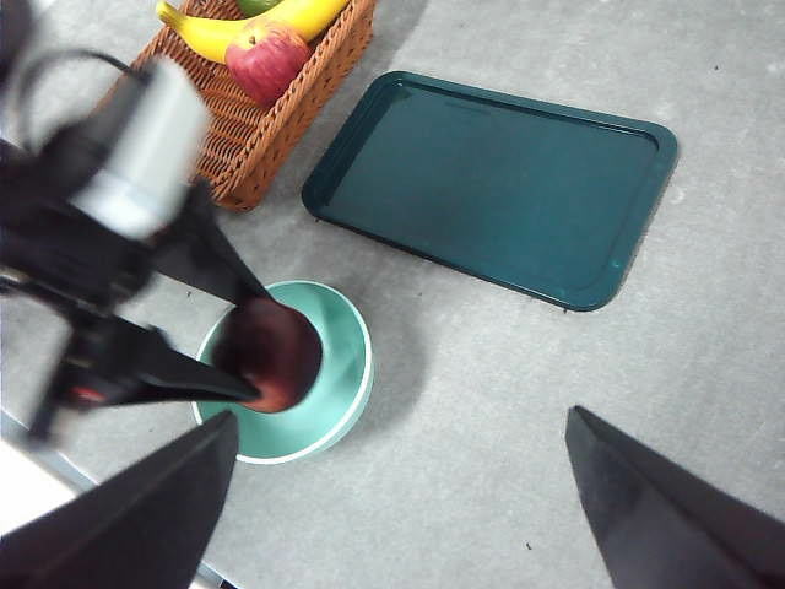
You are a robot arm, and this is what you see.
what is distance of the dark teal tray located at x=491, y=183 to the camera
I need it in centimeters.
43 cm
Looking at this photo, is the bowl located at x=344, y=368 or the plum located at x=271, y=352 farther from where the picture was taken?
the bowl
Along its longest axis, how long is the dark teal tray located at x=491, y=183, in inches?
11 in
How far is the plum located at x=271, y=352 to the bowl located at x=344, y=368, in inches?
4 in
